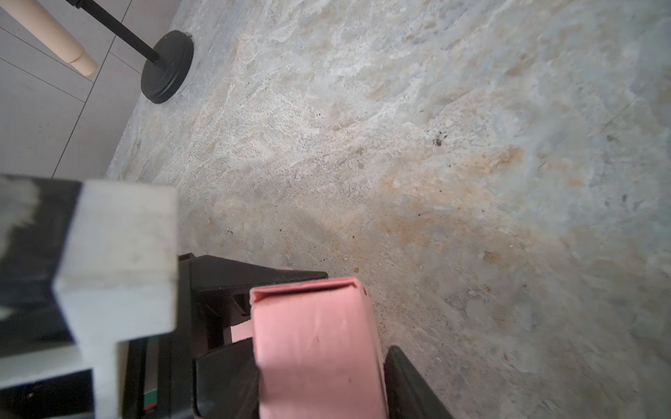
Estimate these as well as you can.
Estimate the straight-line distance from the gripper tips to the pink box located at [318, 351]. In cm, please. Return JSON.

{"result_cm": 1.6}

